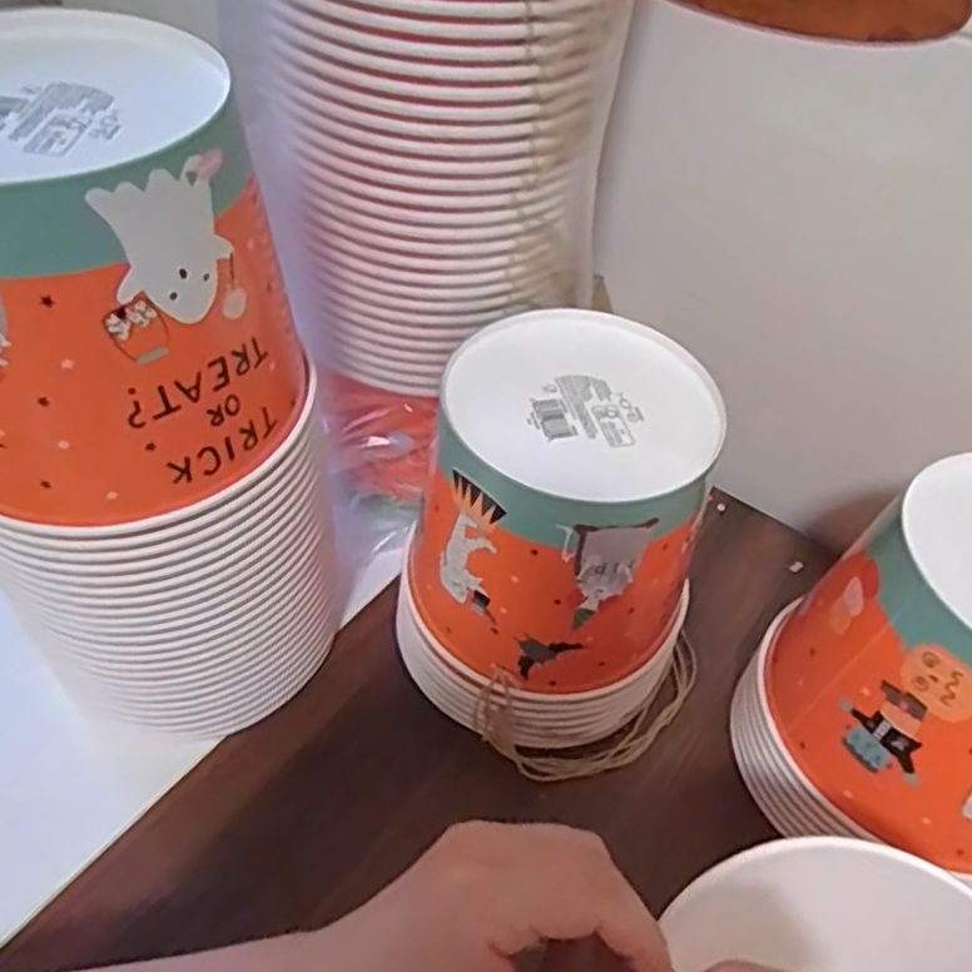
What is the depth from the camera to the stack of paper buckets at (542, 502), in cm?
43.0
